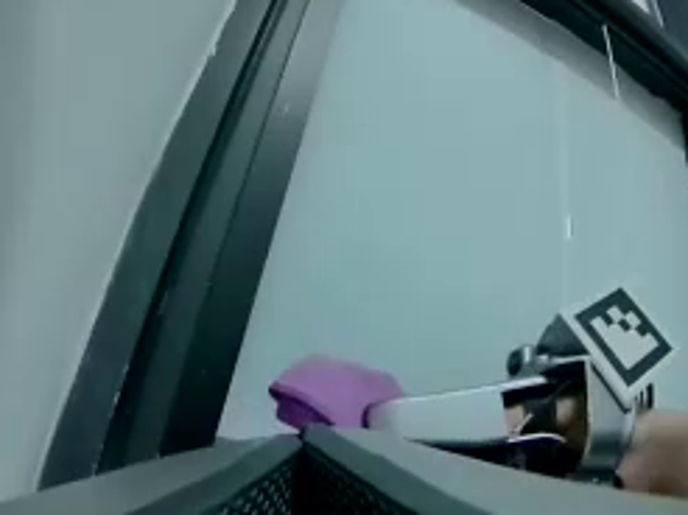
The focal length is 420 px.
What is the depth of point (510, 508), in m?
0.07
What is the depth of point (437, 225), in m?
0.45
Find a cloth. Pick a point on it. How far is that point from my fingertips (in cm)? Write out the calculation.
Where the fingertips would meet: pixel (324, 429), depth ≈ 11.0 cm
Cloth: pixel (334, 390), depth ≈ 25.0 cm
Ahead = object depth - fingertip depth = 25.0 - 11.0 = 14.0 cm
Right of the fingertips ≈ 1.6 cm
Down from the fingertips ≈ 4.2 cm
Straight-line distance = √(ahead² + right² + down²) = √(14.0² + 1.6² + 4.2²) = 14.7 cm
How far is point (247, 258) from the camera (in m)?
0.31
